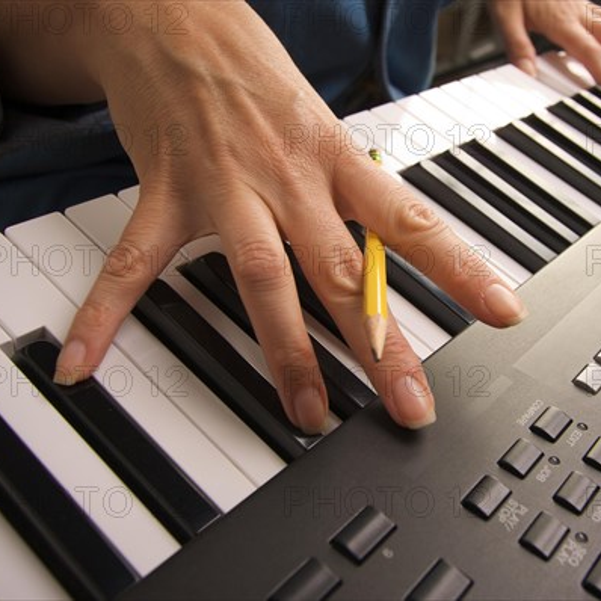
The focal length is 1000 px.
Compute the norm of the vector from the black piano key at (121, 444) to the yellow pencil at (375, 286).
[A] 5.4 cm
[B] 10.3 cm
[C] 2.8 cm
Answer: [B] 10.3 cm
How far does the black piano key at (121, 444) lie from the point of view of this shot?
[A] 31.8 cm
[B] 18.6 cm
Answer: [A] 31.8 cm
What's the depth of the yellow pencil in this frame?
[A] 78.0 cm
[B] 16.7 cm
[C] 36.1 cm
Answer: [C] 36.1 cm
